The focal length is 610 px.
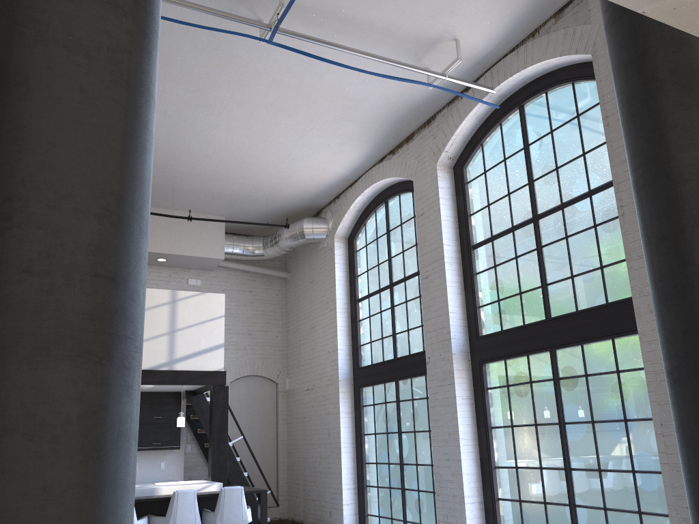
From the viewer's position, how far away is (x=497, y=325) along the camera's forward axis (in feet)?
22.5

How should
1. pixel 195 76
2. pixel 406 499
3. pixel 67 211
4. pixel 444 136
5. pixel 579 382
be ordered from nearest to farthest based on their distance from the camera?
pixel 67 211 → pixel 579 382 → pixel 195 76 → pixel 444 136 → pixel 406 499

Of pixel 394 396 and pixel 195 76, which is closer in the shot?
pixel 195 76

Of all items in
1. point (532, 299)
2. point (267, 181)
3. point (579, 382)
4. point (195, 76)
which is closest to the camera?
point (579, 382)

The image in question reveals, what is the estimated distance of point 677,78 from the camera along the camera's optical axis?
3.24 meters

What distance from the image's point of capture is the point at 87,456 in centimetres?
148

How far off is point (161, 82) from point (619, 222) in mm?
5112

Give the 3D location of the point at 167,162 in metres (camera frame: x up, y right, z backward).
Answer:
(1.59, -2.66, -8.86)

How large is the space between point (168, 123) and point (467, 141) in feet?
12.5

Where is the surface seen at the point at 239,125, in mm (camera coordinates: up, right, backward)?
(1909, -1440, -7904)

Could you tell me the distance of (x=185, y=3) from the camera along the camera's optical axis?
5.27m

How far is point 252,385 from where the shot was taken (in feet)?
37.4

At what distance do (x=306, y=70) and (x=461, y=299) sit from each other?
10.5 feet

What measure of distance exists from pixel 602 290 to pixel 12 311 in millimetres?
5193

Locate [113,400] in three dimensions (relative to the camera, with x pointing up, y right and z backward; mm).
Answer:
(-336, -612, -1571)

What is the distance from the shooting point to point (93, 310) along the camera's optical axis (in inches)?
61.6

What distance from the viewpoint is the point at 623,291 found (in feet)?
17.7

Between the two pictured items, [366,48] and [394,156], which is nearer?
[366,48]

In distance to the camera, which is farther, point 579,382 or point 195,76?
point 195,76

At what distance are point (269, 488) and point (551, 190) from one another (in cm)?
673

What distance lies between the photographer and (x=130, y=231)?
67.5 inches

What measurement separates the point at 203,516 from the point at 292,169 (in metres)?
5.00

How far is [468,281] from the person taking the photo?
287 inches
